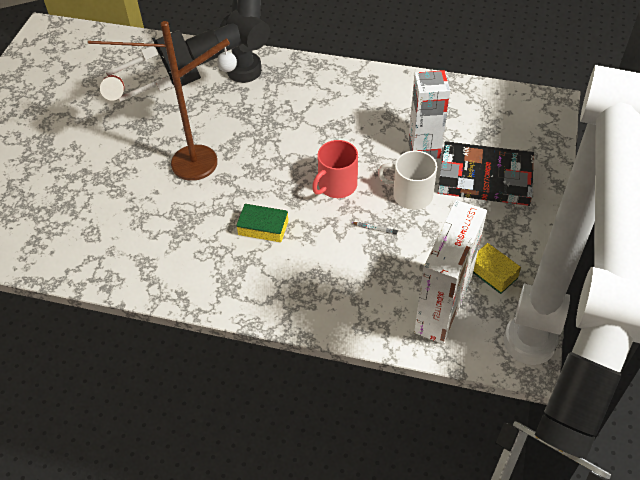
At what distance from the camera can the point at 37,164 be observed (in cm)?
178.1

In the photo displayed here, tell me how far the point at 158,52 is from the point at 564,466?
120.5 centimetres

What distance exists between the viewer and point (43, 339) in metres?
2.458

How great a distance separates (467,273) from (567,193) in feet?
1.135

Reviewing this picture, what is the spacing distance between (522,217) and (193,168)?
72.1 cm

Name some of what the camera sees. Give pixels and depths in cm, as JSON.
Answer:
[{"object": "bottle", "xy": [112, 87], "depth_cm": 163.4}, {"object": "mug", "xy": [337, 178], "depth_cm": 165.0}]

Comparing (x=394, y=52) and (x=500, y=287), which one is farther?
(x=394, y=52)

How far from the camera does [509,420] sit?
7.414ft

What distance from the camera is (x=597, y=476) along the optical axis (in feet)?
2.770

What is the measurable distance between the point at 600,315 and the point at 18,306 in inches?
82.80

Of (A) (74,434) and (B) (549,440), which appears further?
(A) (74,434)

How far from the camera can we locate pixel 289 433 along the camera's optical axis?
2.250 m

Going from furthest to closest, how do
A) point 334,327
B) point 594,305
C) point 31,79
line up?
point 31,79, point 334,327, point 594,305

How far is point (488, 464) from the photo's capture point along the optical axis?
7.159 ft

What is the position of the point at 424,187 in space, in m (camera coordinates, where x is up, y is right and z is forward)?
(0.108, 0.216, 1.624)

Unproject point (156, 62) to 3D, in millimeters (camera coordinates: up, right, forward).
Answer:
(448, -413, 1988)

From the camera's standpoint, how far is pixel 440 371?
1442 millimetres

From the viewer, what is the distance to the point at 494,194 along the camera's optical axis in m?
1.668
